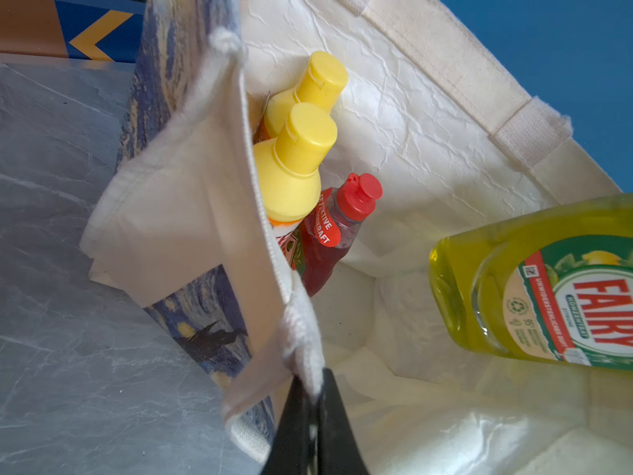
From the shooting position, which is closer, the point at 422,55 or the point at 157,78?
the point at 157,78

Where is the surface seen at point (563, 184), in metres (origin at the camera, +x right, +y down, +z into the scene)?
(0.187, -0.038, 0.201)

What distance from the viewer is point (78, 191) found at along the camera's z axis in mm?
288

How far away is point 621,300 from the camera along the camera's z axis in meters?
0.140

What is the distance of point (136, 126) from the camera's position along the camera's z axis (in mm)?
161

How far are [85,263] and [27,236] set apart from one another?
0.174 ft

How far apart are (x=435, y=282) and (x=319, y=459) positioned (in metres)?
0.190

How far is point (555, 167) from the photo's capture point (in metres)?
0.199

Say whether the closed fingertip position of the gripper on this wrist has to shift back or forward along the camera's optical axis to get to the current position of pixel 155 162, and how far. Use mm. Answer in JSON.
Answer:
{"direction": "forward", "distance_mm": 22}

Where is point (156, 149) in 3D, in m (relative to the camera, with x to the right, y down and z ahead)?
(-0.068, -0.035, 0.113)

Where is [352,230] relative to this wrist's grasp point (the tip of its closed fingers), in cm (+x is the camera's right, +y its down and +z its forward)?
(3.0, -5.5, 12.5)

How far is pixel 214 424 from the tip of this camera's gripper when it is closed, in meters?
0.228

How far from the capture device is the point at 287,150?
0.146 m

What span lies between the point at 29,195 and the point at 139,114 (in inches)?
8.63

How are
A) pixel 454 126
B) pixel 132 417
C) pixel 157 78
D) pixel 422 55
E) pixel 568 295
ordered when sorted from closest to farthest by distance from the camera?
pixel 157 78 → pixel 568 295 → pixel 422 55 → pixel 454 126 → pixel 132 417

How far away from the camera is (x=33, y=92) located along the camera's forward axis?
30.8 cm

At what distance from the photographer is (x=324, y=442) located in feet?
0.210

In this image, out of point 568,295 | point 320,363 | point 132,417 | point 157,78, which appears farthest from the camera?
point 132,417

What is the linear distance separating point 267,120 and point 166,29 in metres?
0.073

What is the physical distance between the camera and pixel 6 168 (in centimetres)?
26.6

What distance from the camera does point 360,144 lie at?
0.756 ft

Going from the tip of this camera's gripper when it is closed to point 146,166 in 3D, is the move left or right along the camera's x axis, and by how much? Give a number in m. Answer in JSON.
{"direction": "left", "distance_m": 0.078}

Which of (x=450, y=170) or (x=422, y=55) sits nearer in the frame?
(x=422, y=55)

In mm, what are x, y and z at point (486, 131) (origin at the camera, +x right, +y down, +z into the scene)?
(128, -75, 200)

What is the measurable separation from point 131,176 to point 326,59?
131mm

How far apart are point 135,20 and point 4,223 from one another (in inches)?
11.70
